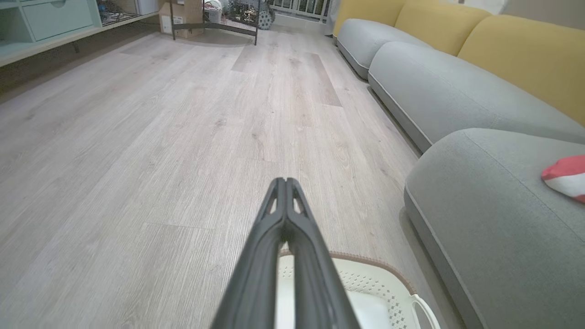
Relative to the camera, pixel column 77, row 50 sits at a depth of 132.4 centimetres.
The vector from pixel column 210, row 300 to pixel column 215, row 268 has a length of 6.8 centimetres.
The straight-line distance between pixel column 226, row 124 and pixel column 298, row 80 is 78.4 centimetres.
Relative to the camera, pixel column 210, row 300 sits at a depth of 46.5 centimetres.
Pixel column 298, row 80 is at a depth of 157.7 centimetres.
The camera is separated from pixel column 440, row 285 by 57.4 centimetres.
